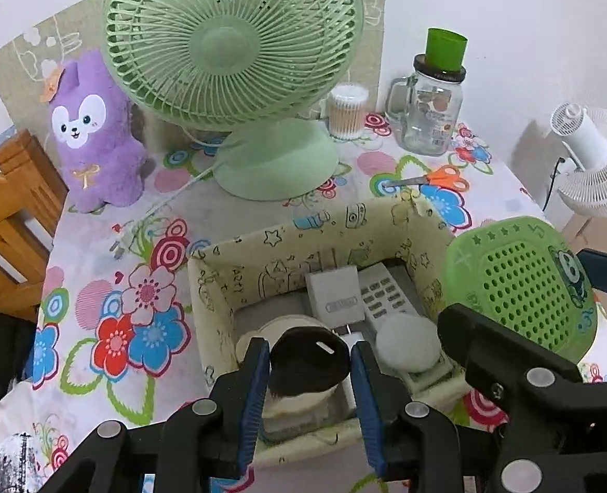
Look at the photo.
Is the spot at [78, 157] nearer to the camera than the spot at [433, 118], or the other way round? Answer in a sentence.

Of the spot at [78, 157] and the spot at [433, 118], the one nearer the lens is the spot at [78, 157].

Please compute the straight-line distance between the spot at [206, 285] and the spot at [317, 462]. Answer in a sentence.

A string stretched from the spot at [206, 285] to the spot at [317, 462] would measure 16.7 cm.

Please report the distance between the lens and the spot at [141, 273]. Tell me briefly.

The depth at the spot at [141, 273] is 33.0 cm.

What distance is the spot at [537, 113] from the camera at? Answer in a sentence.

Along the camera's viewing axis, the spot at [537, 113] is 59.2 cm out.

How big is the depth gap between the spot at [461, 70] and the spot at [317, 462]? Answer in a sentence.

Taking the spot at [317, 462] as the reference, the spot at [461, 70] is farther away by 12.1 cm.

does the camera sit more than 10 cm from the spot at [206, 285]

Yes

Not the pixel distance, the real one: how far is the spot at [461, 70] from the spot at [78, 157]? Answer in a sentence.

Measured point to point, the spot at [461, 70] and the spot at [78, 157] are 50.7 cm apart.

